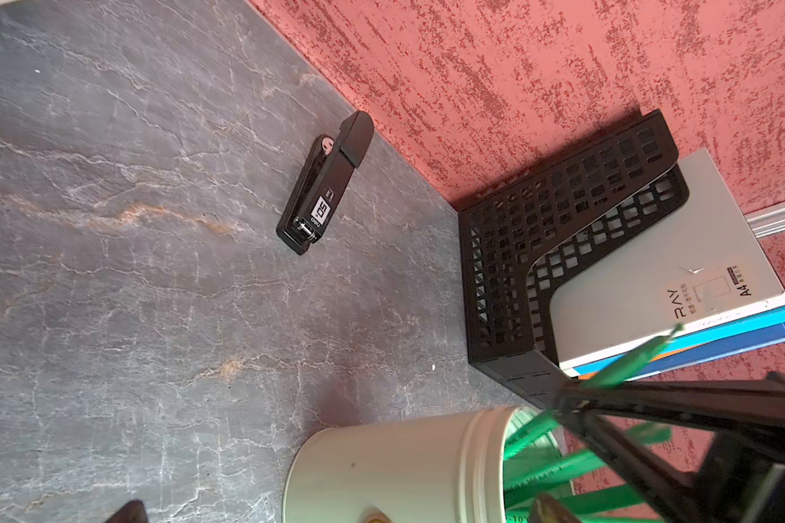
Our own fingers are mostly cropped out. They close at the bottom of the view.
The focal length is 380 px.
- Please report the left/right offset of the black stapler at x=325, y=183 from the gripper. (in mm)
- 11 mm left
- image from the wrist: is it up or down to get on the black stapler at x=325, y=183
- up
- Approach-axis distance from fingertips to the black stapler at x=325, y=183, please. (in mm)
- 277 mm
